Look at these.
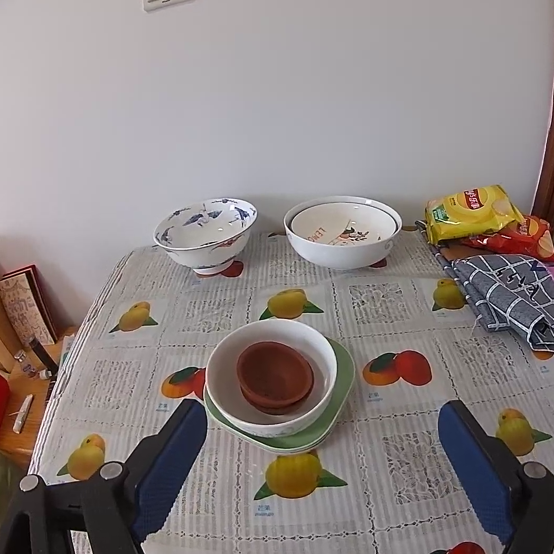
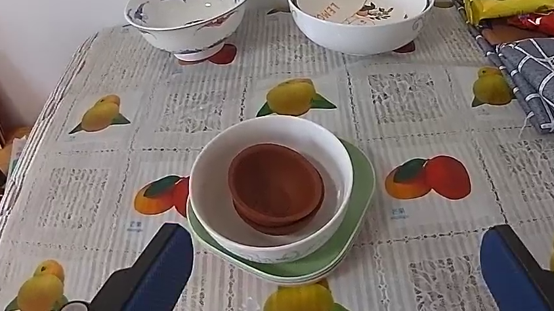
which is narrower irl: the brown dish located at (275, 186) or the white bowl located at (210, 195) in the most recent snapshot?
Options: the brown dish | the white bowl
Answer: the brown dish
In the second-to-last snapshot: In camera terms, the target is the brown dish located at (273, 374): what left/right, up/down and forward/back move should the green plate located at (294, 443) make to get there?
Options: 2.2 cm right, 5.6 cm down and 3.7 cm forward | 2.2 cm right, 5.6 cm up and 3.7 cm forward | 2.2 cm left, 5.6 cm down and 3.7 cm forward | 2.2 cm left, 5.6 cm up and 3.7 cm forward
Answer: 2.2 cm left, 5.6 cm up and 3.7 cm forward
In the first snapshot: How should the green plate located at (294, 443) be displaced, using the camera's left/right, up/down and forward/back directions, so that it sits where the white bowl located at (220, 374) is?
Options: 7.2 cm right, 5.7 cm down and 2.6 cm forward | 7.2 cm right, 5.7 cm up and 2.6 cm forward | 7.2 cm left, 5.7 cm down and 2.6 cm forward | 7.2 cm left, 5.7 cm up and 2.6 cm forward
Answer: 7.2 cm left, 5.7 cm up and 2.6 cm forward
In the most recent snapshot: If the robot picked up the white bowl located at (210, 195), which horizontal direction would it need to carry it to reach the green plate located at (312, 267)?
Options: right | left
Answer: right
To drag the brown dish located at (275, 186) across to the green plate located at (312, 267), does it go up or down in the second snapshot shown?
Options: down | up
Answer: down
